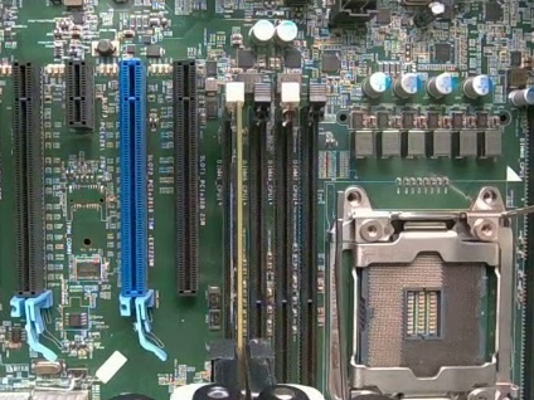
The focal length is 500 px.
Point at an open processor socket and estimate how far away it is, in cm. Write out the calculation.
Location: (423, 302)
Edges: (335, 308), (512, 310)
Size in the image = √((512 - 335)² + (310 - 308)²) = 177 px
Real size ≈ 7.4 cm
Distance from the camera = focal length · real size / size in the image = 500 · 7.4 / 177 = 20.9 cm
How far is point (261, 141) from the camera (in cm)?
19.7
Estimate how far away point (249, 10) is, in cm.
19.8
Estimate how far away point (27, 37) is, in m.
0.196
